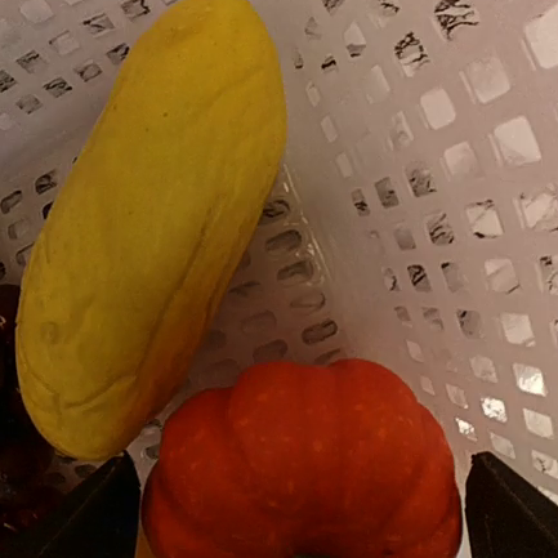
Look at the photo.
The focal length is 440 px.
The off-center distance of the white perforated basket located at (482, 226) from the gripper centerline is thirty-one millimetres right.
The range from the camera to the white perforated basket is seventy millimetres.
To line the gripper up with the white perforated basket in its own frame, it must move sixty-three millimetres up.
